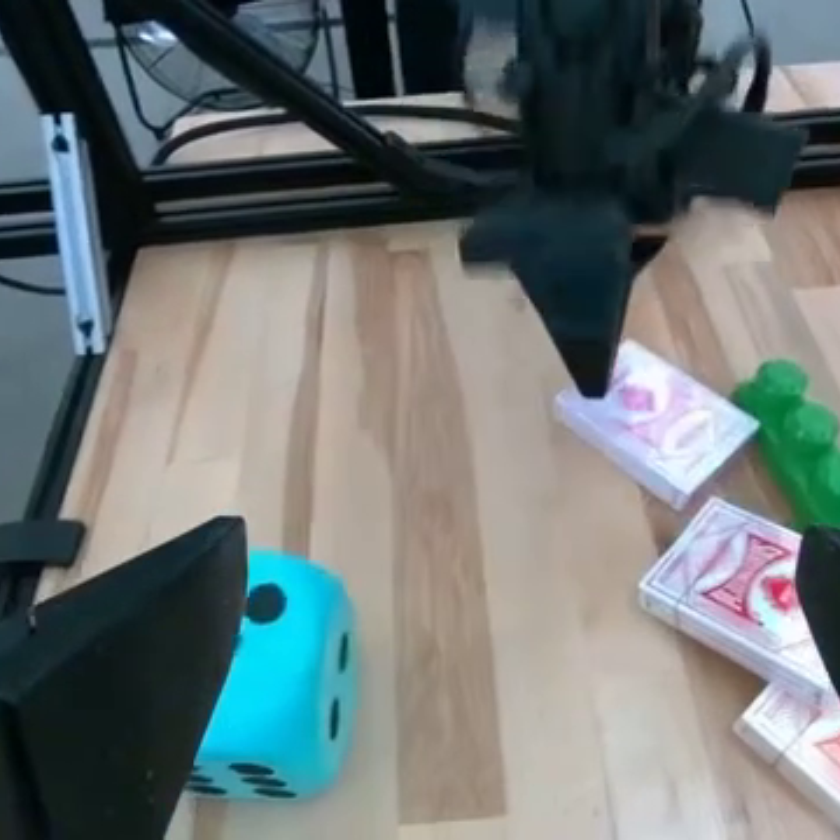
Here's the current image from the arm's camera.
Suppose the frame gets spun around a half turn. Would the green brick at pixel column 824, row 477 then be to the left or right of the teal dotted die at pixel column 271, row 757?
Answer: left
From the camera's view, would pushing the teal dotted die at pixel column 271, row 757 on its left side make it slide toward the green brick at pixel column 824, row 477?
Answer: yes
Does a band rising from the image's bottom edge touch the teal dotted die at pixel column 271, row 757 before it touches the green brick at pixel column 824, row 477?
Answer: yes
